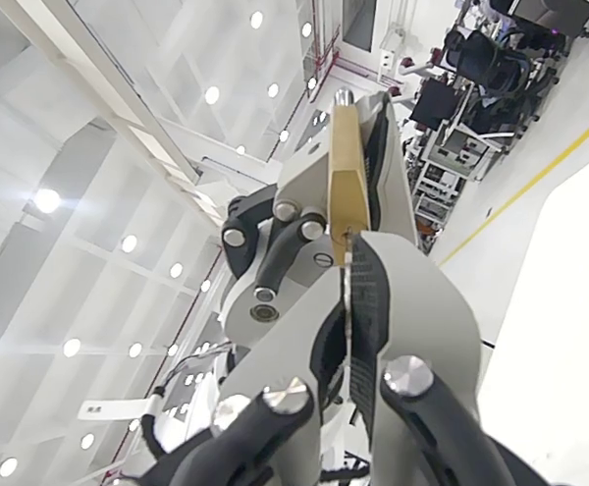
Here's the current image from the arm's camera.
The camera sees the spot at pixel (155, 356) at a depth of 704 centimetres.
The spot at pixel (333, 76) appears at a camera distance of 774 centimetres.
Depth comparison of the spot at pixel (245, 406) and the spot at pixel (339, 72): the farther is the spot at pixel (339, 72).
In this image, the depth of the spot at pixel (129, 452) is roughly 698 centimetres.
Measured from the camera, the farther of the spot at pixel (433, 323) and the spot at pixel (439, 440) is the spot at pixel (433, 323).
